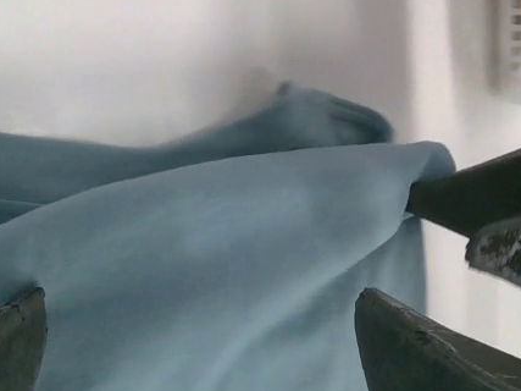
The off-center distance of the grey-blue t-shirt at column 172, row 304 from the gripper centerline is 1.0 cm left.
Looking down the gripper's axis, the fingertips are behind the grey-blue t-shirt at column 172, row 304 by 2.2 cm.
